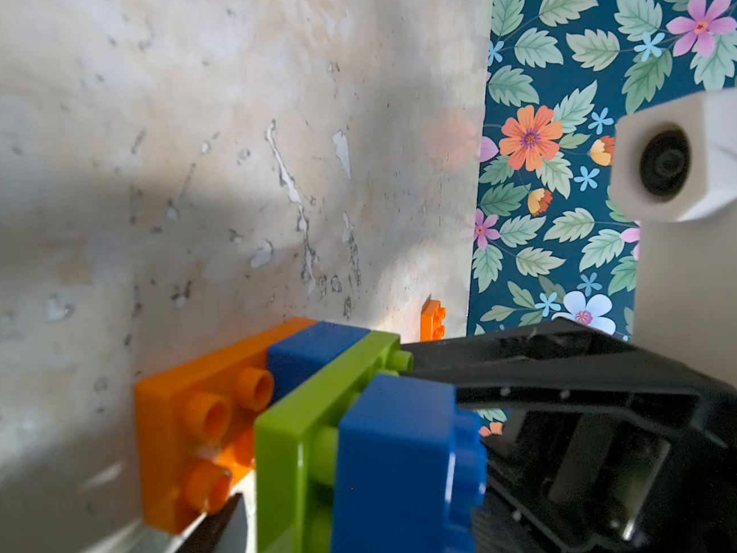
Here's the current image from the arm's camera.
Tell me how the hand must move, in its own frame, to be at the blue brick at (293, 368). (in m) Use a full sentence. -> Using the gripper's own axes, the move from the fingertips to the blue brick at (293, 368) is 0.019 metres left, 0.026 metres up and 0.021 metres forward.
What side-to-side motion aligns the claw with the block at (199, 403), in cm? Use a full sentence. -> The side offset from the fingertips to the block at (199, 403) works out to 3.5 centimetres left.
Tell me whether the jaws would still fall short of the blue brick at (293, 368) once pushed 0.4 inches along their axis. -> yes
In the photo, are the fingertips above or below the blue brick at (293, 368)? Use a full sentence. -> The fingertips appear below the blue brick at (293, 368) in the photo.
